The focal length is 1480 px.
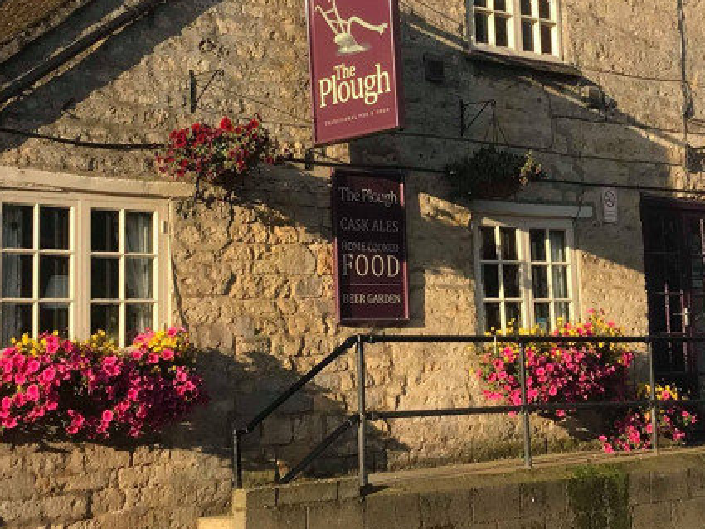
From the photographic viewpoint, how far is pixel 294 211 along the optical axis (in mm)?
11782

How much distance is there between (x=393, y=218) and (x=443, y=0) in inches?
85.5

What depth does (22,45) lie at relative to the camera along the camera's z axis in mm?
10127

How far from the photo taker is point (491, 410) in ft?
35.2

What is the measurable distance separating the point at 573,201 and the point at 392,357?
2.71m

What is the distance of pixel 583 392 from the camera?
12.7 metres

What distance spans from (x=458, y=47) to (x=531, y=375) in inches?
119

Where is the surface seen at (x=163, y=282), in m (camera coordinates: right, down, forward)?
(-1.37, 0.13, 10.94)

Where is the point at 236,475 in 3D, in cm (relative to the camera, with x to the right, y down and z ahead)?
(-77, 141, 1016)

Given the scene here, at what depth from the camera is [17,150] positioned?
10290 mm

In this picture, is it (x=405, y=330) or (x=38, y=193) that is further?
(x=405, y=330)

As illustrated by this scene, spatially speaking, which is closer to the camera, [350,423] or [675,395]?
[350,423]

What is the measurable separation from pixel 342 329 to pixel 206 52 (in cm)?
245

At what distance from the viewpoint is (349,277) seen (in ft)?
39.5

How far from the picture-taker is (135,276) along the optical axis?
10.9 meters

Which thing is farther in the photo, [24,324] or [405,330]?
[405,330]

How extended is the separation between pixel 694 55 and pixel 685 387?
3.50 metres

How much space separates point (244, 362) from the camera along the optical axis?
11.3m

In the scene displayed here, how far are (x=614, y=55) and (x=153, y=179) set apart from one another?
18.5 feet

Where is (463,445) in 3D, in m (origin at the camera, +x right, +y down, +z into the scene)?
(0.96, 1.56, 12.88)

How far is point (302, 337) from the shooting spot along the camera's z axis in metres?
11.7
